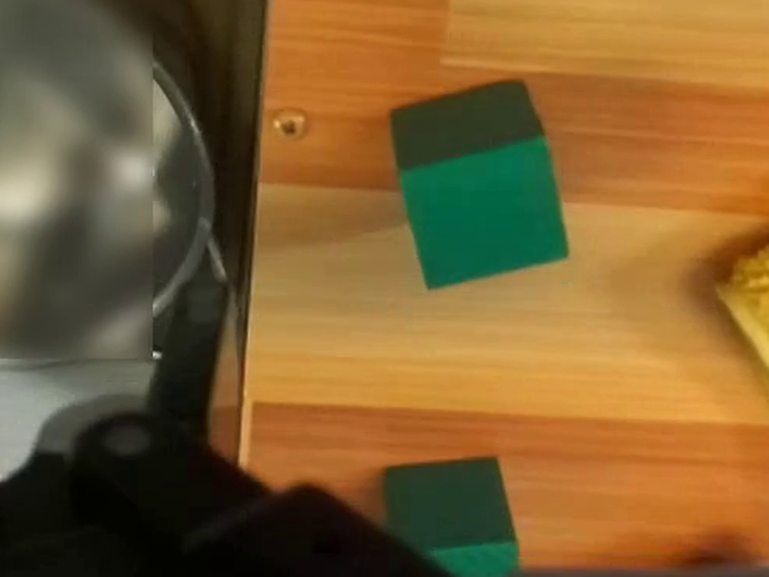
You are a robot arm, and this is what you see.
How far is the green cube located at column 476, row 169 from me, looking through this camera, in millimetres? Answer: 221 millimetres
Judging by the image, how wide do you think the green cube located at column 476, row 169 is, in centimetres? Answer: 3.0 centimetres
